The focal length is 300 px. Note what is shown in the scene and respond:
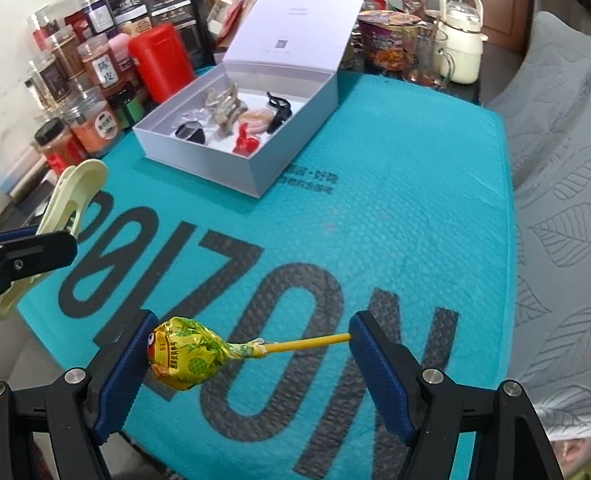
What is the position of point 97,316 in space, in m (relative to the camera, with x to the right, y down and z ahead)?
(-0.207, 0.084, 0.264)

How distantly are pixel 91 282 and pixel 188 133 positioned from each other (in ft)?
0.786

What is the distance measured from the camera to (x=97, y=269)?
0.988ft

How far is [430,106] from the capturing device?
0.411m

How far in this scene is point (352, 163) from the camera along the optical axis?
0.362 meters

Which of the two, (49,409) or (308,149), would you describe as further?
(308,149)

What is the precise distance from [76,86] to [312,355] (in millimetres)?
594

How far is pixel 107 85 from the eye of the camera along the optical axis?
0.417m

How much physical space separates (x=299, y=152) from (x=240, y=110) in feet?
0.450

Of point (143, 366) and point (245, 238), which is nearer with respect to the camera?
point (143, 366)

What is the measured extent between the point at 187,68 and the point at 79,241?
0.392m

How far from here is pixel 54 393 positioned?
54mm

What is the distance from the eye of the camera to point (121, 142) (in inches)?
18.14

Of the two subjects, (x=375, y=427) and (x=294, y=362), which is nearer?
(x=375, y=427)

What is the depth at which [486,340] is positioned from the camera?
0.726 ft

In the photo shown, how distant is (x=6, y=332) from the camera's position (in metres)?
0.538

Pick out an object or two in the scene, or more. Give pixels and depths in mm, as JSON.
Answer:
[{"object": "yellow wrapped lollipop", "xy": [187, 354], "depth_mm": 89}, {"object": "clip", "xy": [74, 196], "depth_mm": 134}]

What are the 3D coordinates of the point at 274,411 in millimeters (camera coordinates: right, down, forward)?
(-12, 135, 210)
